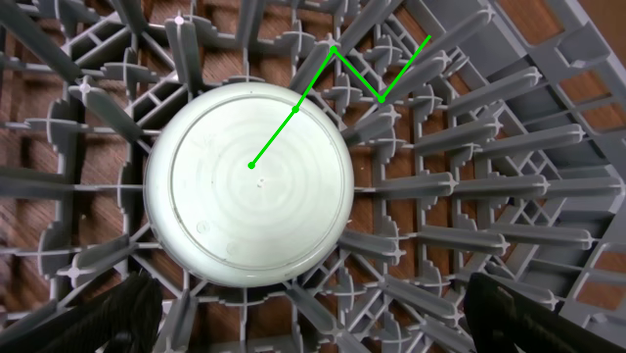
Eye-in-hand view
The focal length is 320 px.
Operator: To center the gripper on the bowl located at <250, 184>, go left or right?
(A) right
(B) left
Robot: (B)
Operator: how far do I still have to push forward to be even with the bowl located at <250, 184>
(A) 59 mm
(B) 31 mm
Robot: (A)
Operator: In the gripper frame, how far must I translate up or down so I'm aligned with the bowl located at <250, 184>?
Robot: up 5 mm
